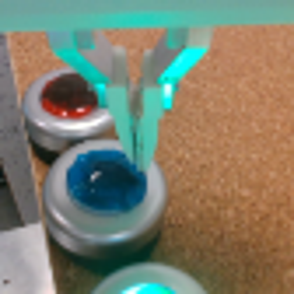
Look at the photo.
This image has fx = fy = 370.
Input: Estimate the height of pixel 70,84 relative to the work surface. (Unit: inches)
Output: 1.7
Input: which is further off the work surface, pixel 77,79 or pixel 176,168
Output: pixel 77,79
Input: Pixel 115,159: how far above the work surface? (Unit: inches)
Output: 1.7
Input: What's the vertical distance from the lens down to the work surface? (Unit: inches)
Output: 7.9
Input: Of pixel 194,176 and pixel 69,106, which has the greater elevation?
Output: pixel 69,106
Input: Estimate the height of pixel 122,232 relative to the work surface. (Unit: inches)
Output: 1.3
